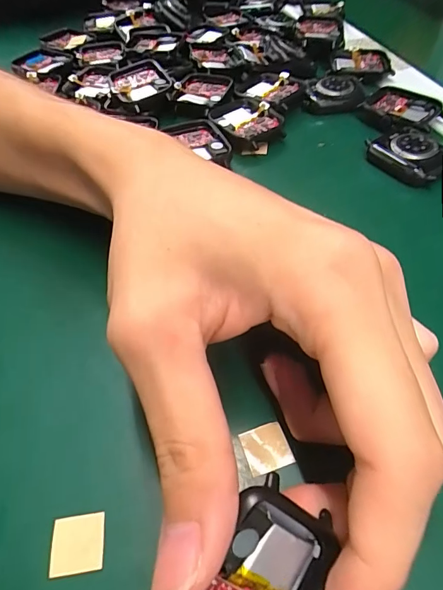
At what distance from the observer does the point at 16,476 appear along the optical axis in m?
0.14

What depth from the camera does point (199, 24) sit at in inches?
14.05

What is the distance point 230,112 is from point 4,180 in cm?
14.3

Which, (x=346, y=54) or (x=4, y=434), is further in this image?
(x=346, y=54)

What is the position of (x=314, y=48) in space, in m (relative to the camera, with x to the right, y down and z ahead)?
(0.072, -0.191, 0.315)

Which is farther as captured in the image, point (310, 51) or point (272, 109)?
point (310, 51)

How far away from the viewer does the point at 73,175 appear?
16.6 cm

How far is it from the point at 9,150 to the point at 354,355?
174 millimetres

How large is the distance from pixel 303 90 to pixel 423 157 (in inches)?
3.76

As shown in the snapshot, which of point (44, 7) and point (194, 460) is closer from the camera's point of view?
point (194, 460)

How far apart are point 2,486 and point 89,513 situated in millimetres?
31

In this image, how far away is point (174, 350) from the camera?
10.8 cm

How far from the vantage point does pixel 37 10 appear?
1.329 ft

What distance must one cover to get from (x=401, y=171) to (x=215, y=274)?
160 millimetres

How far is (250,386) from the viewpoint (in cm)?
14.9

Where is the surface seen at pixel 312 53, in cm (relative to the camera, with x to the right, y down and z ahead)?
(7.1, -18.8, 31.5)

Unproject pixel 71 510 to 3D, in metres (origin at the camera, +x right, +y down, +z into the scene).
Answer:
(-0.047, 0.068, 0.129)

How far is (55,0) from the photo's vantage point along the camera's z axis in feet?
1.25

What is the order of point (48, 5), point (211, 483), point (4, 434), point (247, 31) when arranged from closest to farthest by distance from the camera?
point (211, 483), point (4, 434), point (247, 31), point (48, 5)

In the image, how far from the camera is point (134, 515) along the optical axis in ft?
0.41

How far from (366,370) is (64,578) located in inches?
4.16

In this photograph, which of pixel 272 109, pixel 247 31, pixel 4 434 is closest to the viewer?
pixel 4 434

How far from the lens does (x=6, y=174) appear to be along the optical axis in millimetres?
192
